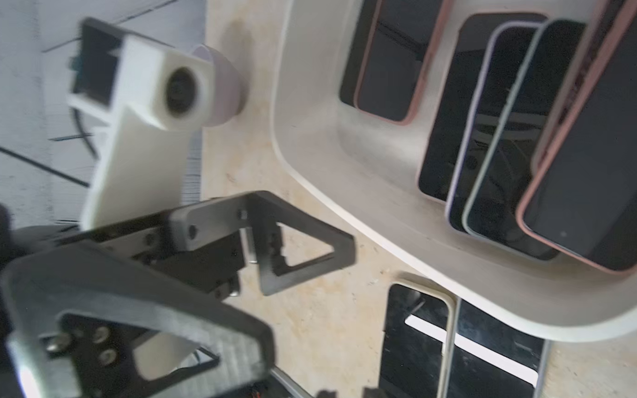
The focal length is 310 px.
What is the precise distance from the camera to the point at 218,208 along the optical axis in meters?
0.177

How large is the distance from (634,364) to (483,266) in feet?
0.373

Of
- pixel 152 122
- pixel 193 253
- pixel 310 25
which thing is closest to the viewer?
pixel 152 122

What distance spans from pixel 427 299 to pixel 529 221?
0.125 meters

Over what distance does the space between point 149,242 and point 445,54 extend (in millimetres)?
272

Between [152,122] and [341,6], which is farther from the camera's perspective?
[341,6]

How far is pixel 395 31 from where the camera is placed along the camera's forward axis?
0.304 meters

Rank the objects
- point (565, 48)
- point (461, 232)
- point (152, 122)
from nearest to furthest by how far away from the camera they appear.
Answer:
point (152, 122) < point (565, 48) < point (461, 232)

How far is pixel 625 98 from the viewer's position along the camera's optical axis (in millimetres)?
172

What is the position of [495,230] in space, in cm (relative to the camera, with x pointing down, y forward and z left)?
(2.3, 22.6, -13.7)

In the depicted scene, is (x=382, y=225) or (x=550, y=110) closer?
(x=550, y=110)

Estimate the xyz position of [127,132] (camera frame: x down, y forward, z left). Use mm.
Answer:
(-26, 144, 81)

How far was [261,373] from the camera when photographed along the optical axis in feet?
0.316

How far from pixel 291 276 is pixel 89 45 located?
5.62 inches

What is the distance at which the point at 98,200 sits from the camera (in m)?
0.144

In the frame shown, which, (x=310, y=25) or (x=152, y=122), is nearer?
(x=152, y=122)

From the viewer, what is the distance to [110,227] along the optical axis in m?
0.147

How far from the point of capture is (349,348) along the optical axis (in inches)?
15.23

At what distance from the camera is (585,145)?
18.6 cm

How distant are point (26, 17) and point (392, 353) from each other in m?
0.737

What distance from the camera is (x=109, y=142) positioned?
0.469 ft

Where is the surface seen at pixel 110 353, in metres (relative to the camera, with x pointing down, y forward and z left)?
(0.051, 0.114, 0.072)

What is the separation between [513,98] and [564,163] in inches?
2.17
